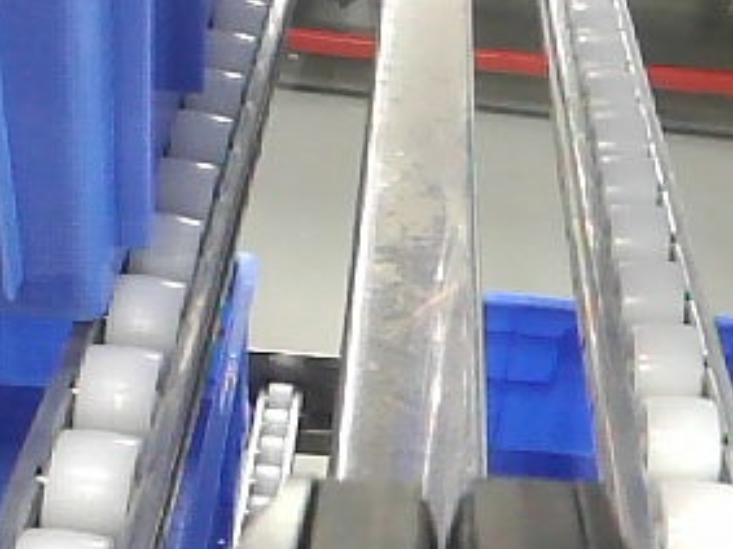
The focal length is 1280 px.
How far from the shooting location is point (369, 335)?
1.109 feet

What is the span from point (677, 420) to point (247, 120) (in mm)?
226

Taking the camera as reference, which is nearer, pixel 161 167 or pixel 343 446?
pixel 343 446

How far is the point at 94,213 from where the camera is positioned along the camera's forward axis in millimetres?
362

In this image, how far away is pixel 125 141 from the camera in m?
0.374

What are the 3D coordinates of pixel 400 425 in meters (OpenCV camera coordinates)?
(0.008, 0.038, 0.313)

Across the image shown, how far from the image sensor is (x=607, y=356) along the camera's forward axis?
16.68 inches

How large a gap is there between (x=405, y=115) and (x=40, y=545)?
0.195 meters

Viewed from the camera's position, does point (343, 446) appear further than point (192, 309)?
No

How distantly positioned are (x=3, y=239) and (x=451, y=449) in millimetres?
137

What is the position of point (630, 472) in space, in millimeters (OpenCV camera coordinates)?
(80, 60, 379)

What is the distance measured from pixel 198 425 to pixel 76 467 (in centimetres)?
5.8

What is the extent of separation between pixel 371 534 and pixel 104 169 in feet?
0.889

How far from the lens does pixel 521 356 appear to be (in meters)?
1.058

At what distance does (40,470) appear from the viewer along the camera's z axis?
359mm

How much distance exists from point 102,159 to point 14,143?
2.5cm

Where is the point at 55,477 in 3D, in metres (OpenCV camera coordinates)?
(-0.087, 0.057, 0.358)

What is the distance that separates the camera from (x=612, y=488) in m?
0.383

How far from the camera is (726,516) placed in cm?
35.6

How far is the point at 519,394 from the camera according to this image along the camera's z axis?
1.071 metres
